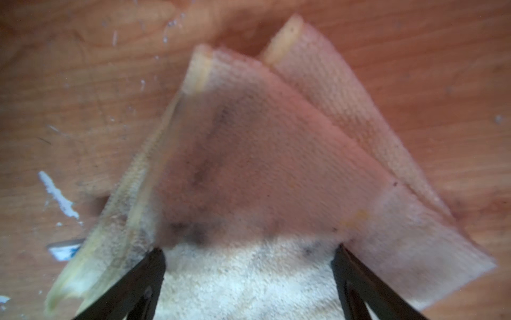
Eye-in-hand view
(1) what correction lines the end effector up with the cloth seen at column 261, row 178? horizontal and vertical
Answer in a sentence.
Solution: To aim the arm at the cloth seen at column 261, row 178, jog it 0.005 m to the right and 0.042 m up.
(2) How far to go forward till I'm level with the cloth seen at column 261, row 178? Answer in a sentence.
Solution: For the fingertips to be even with the cloth seen at column 261, row 178, the arm must advance 0.008 m.
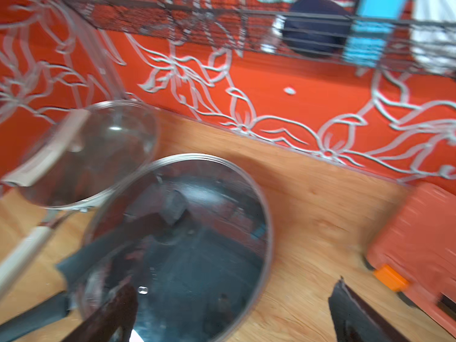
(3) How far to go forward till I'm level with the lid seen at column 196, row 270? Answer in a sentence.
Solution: For the fingertips to be even with the lid seen at column 196, row 270, the arm must advance 0.144 m.
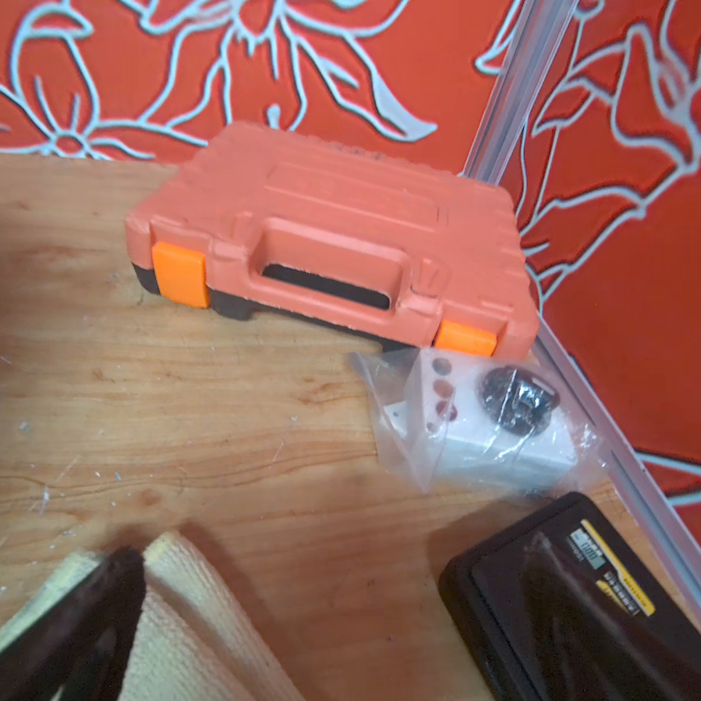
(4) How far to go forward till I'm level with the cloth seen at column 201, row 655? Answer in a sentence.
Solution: For the fingertips to be even with the cloth seen at column 201, row 655, the arm must advance 0.018 m.
